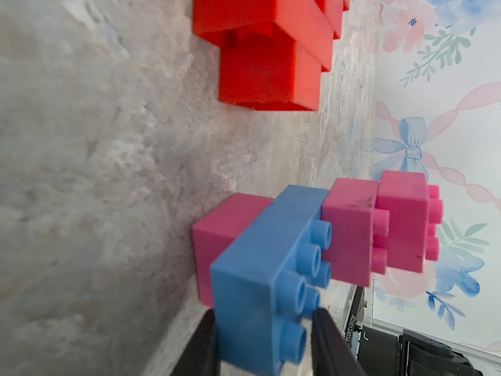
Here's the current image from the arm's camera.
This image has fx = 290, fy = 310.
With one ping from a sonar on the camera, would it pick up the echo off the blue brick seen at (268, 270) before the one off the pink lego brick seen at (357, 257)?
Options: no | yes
yes
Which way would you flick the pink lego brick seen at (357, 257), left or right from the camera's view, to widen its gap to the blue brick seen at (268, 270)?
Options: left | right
right
